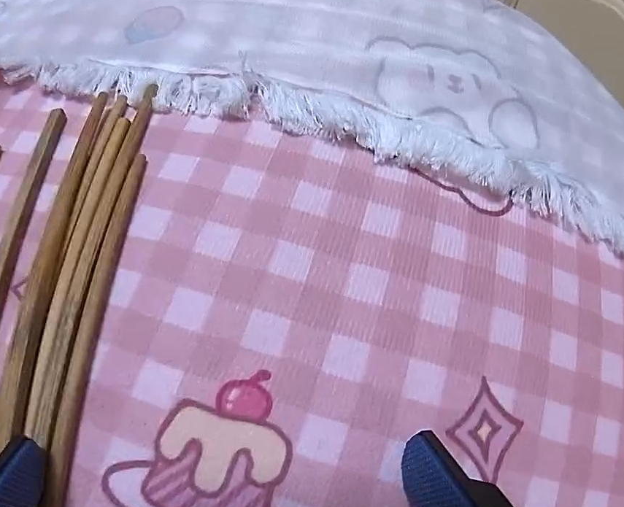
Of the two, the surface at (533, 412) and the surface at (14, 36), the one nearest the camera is the surface at (533, 412).
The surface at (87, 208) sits 13.8 centimetres from the camera.
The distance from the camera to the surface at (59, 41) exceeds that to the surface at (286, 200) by 3.9 centimetres.
